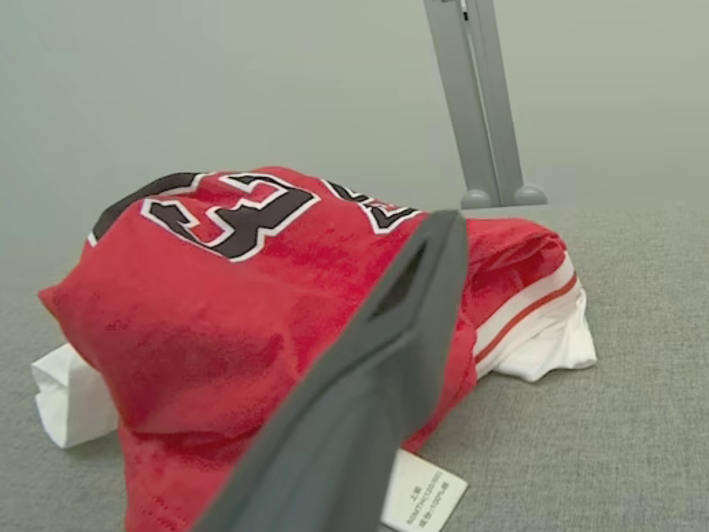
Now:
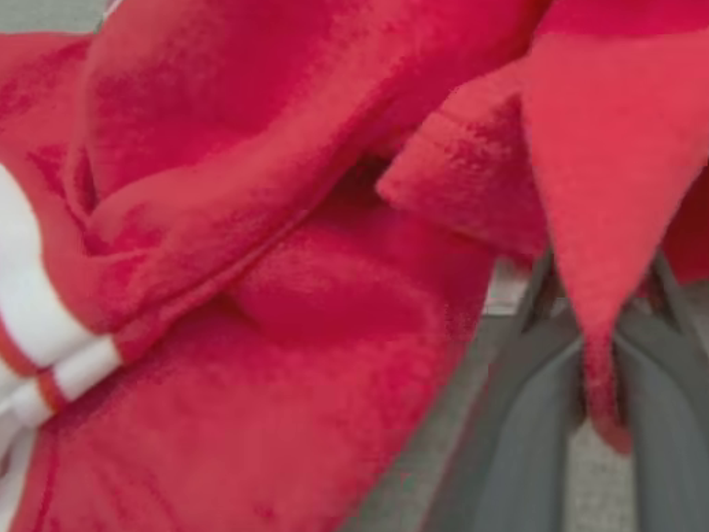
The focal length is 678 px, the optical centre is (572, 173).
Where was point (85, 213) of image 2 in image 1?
hidden
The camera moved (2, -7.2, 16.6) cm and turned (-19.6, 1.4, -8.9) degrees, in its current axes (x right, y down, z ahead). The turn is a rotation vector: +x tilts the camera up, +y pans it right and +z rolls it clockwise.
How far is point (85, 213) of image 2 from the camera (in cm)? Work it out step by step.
Match in image 1: hidden, so can't triangulate
Depth ≈ 14.7 cm
